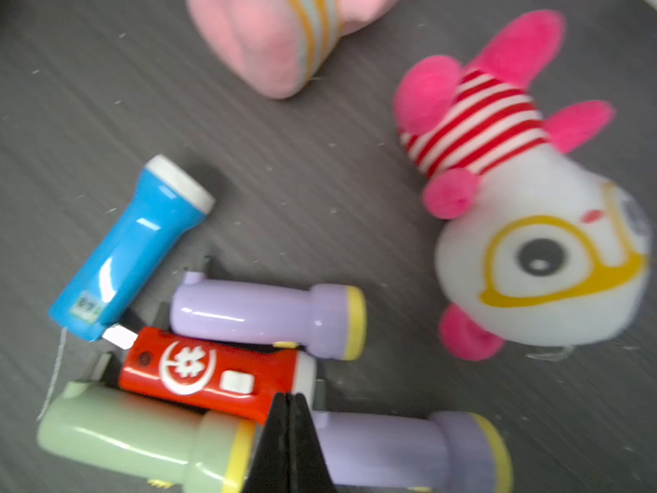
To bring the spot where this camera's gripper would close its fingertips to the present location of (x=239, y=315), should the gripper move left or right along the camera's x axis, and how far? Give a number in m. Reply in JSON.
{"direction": "left", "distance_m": 0.045}

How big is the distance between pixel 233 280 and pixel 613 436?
0.308 m

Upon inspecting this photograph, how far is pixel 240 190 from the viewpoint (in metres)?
0.211

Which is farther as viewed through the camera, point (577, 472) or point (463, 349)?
point (577, 472)

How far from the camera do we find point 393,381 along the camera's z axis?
0.688ft

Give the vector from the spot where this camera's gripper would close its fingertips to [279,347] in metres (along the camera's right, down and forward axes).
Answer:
(-0.024, 0.013, 0.092)

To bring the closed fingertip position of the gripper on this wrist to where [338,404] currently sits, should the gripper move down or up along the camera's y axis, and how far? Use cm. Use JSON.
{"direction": "down", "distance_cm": 5.5}

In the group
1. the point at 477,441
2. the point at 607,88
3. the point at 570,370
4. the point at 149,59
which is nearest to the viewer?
the point at 477,441

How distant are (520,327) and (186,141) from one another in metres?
0.255

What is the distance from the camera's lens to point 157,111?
20.8 centimetres

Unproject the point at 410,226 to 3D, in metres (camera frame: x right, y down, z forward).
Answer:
(0.064, -0.015, 0.233)

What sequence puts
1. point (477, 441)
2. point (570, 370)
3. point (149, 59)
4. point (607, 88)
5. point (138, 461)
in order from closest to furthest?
1. point (138, 461)
2. point (477, 441)
3. point (149, 59)
4. point (570, 370)
5. point (607, 88)

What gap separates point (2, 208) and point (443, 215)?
1.024 feet

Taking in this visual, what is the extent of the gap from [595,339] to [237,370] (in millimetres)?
197

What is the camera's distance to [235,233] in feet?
0.671

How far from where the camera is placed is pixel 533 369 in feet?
0.765

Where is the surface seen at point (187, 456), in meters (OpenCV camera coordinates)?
(-0.079, 0.109, 0.144)

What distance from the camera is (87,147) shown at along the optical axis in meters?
0.193

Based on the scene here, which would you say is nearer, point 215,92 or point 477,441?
point 477,441

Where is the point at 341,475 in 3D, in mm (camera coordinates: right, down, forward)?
(7, 124, 161)

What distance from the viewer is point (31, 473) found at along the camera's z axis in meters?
0.154

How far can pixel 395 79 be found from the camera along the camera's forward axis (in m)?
0.255

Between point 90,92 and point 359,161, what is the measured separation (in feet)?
0.733

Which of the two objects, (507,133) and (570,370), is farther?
(570,370)

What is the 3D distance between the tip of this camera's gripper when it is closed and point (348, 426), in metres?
0.100

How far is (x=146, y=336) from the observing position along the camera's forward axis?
160 mm

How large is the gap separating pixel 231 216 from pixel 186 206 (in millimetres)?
43
